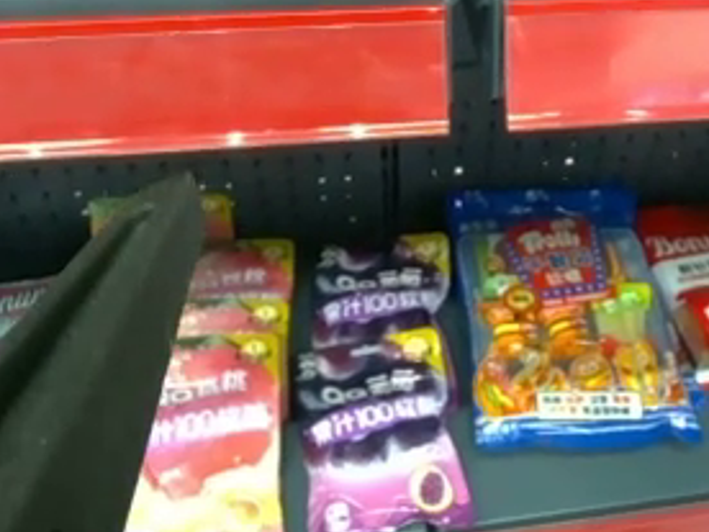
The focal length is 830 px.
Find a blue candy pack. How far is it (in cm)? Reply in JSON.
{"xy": [579, 386], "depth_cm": 60.4}
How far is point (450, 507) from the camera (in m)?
0.563
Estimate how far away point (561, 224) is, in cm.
69.9
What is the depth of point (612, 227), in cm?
70.5
